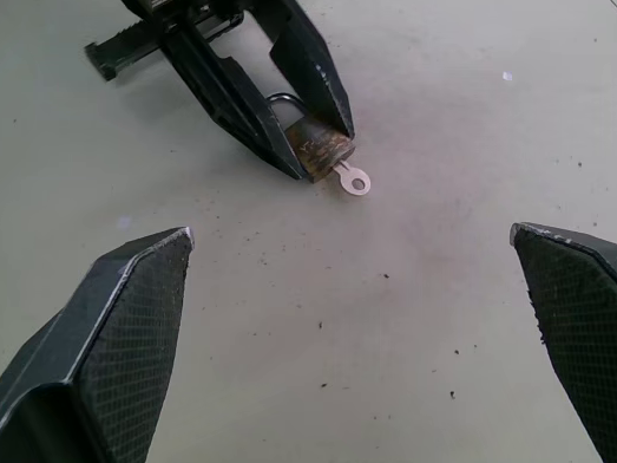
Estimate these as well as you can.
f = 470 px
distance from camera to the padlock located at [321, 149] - 186 mm
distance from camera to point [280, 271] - 176 mm
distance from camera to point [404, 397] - 160 mm
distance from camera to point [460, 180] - 202 mm
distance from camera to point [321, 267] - 179 mm
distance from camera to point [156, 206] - 178 mm
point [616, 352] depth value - 68 mm
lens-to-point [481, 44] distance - 237 mm
